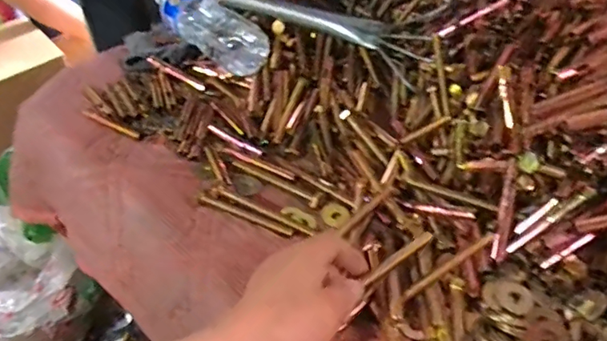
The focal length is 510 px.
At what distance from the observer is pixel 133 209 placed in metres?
0.498

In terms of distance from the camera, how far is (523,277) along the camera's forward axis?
40.1cm

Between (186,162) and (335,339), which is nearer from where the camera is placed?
(335,339)

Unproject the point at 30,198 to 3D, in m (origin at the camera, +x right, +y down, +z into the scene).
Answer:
(-0.376, 0.038, 0.697)

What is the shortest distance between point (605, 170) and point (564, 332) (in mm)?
121

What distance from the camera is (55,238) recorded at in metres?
0.784

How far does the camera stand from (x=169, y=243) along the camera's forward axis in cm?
45.0

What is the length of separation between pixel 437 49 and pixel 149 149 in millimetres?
317

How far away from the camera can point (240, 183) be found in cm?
49.4

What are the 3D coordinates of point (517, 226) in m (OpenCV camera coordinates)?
(0.179, 0.046, 0.427)

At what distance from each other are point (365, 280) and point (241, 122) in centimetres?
25.4

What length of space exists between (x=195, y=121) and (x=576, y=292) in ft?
1.302

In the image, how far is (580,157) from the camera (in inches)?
15.19

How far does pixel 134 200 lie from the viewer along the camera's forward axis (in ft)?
1.640

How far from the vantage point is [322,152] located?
0.518m

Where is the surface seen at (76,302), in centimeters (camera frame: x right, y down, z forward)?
(-34.8, 20.3, 78.2)

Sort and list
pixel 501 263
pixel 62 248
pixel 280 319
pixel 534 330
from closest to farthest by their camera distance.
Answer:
pixel 280 319 < pixel 534 330 < pixel 501 263 < pixel 62 248

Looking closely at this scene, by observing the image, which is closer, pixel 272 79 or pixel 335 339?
pixel 335 339

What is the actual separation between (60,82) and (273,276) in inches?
21.89

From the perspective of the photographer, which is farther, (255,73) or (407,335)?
(255,73)

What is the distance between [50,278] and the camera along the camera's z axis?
778 mm

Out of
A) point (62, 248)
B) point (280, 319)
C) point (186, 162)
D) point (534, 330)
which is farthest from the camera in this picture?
point (62, 248)

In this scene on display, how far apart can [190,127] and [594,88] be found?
38.3 centimetres
